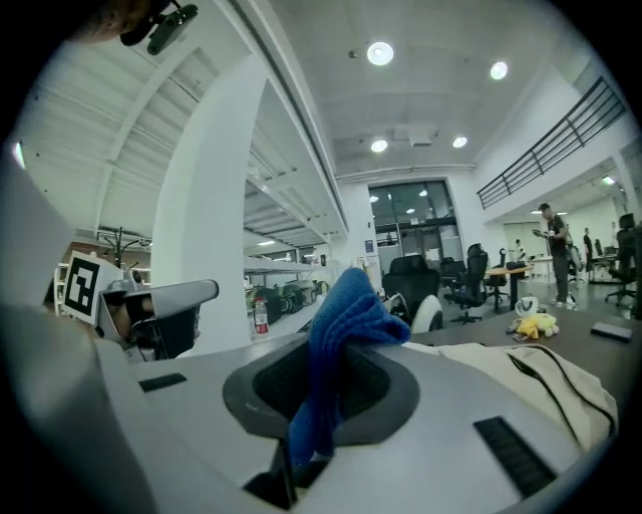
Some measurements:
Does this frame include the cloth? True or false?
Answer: true
